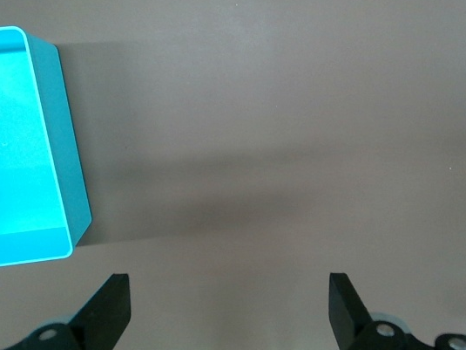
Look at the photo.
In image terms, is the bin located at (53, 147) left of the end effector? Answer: Yes.
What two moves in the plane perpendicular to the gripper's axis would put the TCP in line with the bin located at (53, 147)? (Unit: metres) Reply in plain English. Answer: The gripper should go 0.266 meters left and 0.040 meters up.
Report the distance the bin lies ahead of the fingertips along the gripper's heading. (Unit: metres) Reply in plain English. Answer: 0.306 meters forward.
